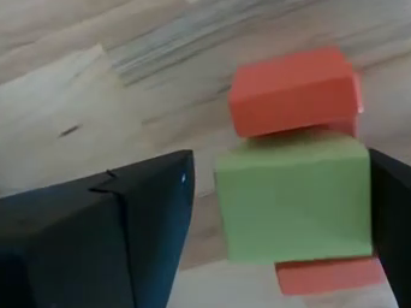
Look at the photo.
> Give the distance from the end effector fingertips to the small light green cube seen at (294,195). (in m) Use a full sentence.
The distance separating the small light green cube seen at (294,195) from the fingertips is 0.019 metres.
